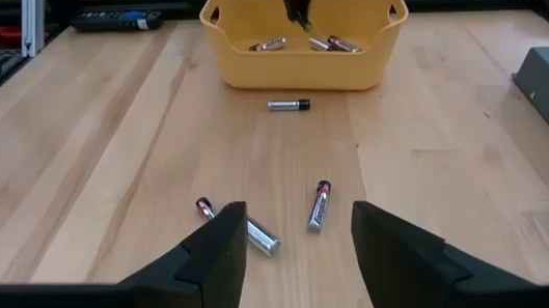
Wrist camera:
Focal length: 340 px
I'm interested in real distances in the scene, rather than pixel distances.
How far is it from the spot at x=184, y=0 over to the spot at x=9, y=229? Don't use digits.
Forty centimetres.
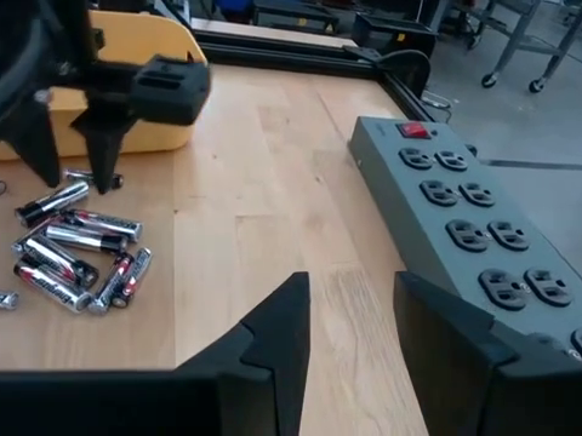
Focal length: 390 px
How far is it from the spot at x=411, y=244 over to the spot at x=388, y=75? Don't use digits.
Thirty-seven centimetres.
